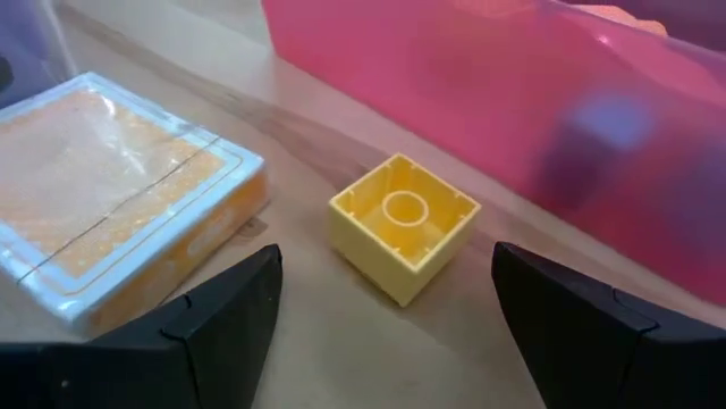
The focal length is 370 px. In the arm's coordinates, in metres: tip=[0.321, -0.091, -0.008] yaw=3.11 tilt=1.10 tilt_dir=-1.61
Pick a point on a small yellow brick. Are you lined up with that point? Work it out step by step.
Small yellow brick: at (404, 223)
Where the gripper would land if it went straight down: (396, 263)
Offset right in the picture ≈ 0.004 m
Offset up in the picture ≈ 0.014 m
Picture right, in the arm's axes = (cos(yaw), sin(yaw)) = (cos(3.11), sin(3.11)) = (-1.000, 0.032)
Picture up, in the arm's axes = (-sin(yaw), cos(yaw)) = (-0.032, -1.000)
Move = offset right × picture right + offset up × picture up = 0.004 × (-1.000, 0.032) + 0.014 × (-0.032, -1.000) = (-0.004, -0.014) m
New position = tip + move = (0.321, -0.091) + (-0.004, -0.014) = (0.317, -0.105) m
Distance to move = √((-0.004)² + (-0.014)²) = 0.015 m
Lined up (within 0.02 m)? 0.015 < 0.02, so yes
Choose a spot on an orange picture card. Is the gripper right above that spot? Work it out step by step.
Orange picture card: at (109, 245)
Where the gripper would land if it went straight down: (396, 263)
Offset right in the picture ≈ -0.079 m
Offset up in the picture ≈ 0.000 m
Picture right, in the arm's axes = (cos(yaw), sin(yaw)) = (cos(3.11), sin(3.11)) = (-1.000, 0.032)
Picture up, in the arm's axes = (-sin(yaw), cos(yaw)) = (-0.032, -1.000)
Move = offset right × picture right + offset up × picture up = -0.079 × (-1.000, 0.032) + 0.000 × (-0.032, -1.000) = (0.079, -0.003) m
New position = tip + move = (0.321, -0.091) + (0.079, -0.003) = (0.400, -0.094) m
Distance to move = √(0.079² + (-0.003)²) = 0.079 m
Lined up (within 0.02 m)? 0.079 ≥ 0.02, so no
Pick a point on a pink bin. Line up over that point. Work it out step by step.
Pink bin: at (477, 102)
Where the gripper would land if it went straight down: (396, 263)
Offset right in the picture ≈ 0.030 m
Offset up in the picture ≈ 0.054 m
Picture right, in the arm's axes = (cos(yaw), sin(yaw)) = (cos(3.11), sin(3.11)) = (-1.000, 0.032)
Picture up, in the arm's axes = (-sin(yaw), cos(yaw)) = (-0.032, -1.000)
Move = offset right × picture right + offset up × picture up = 0.030 × (-1.000, 0.032) + 0.054 × (-0.032, -1.000) = (-0.032, -0.053) m
New position = tip + move = (0.321, -0.091) + (-0.032, -0.053) = (0.289, -0.144) m
Distance to move = √((-0.032)² + (-0.053)²) = 0.062 m
Lined up to begin with (within 0.02 m)? 0.062 ≥ 0.02, so no
